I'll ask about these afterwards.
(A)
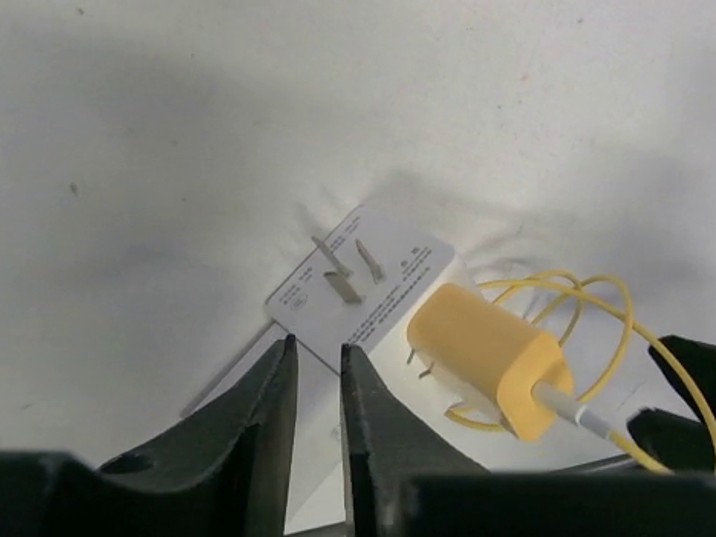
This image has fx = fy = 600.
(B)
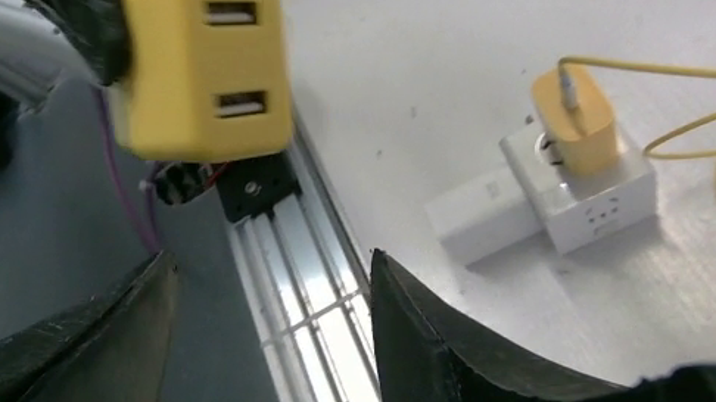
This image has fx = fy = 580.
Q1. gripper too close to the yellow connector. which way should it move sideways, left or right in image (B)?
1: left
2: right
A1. 2

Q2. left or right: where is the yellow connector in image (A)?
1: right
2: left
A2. 1

